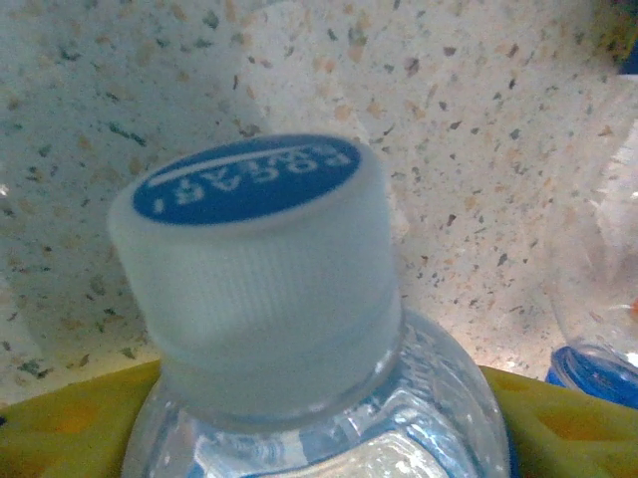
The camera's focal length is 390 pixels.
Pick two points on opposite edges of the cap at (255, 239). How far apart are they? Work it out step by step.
Real size ~ 4.8 cm
Endpoints: (231, 144), (298, 409)
Size in the image = sqrt((298 - 231)**2 + (409 - 144)**2) = 273 px
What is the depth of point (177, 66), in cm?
6.5
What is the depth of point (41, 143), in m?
0.062
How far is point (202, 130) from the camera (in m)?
0.070
